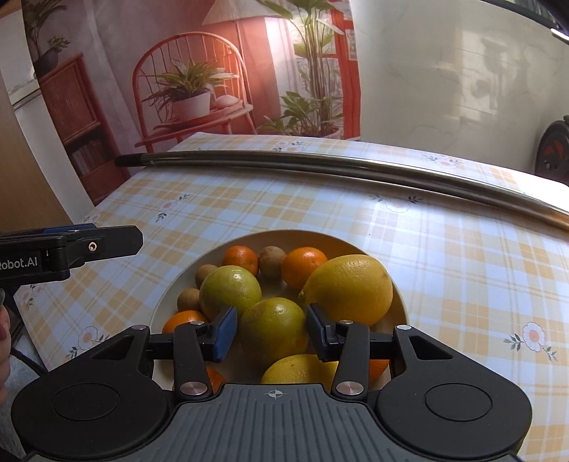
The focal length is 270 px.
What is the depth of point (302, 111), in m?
0.985
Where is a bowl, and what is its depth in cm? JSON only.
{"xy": [235, 368], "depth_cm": 18.6}
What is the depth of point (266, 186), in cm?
37.0
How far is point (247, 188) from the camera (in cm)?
37.4
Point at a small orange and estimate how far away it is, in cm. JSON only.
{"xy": [303, 260], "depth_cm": 21.6}
